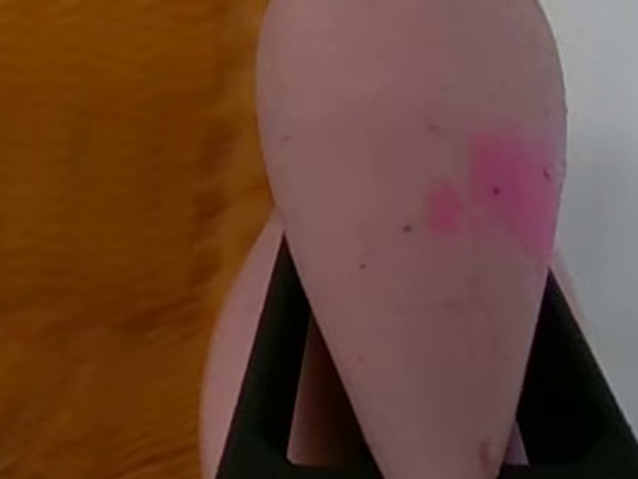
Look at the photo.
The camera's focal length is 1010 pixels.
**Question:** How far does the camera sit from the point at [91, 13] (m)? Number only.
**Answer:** 0.323

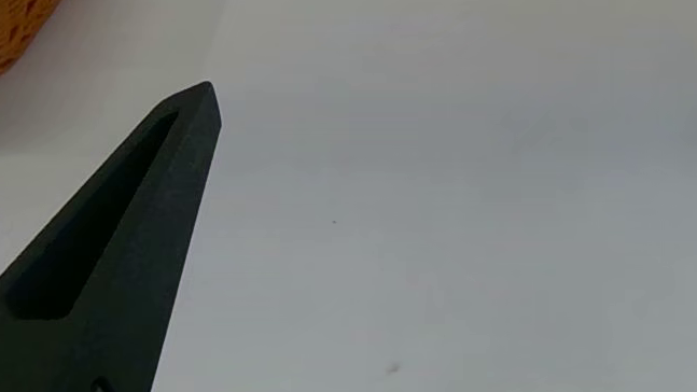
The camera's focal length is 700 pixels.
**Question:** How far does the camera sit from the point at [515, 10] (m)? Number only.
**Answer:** 0.411

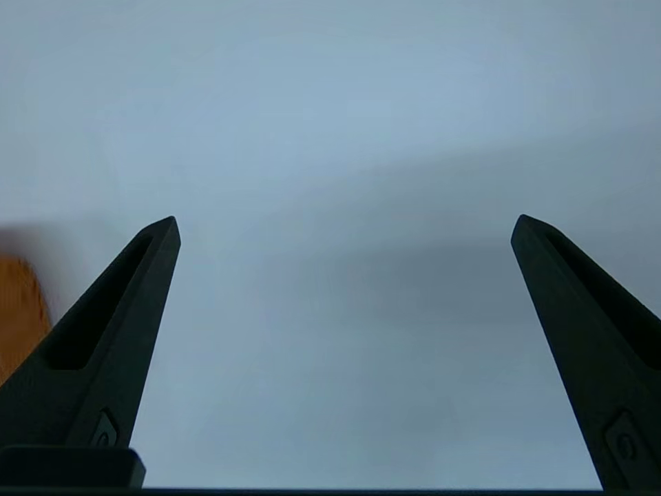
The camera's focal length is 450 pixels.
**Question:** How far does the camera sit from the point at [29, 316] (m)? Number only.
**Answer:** 0.372

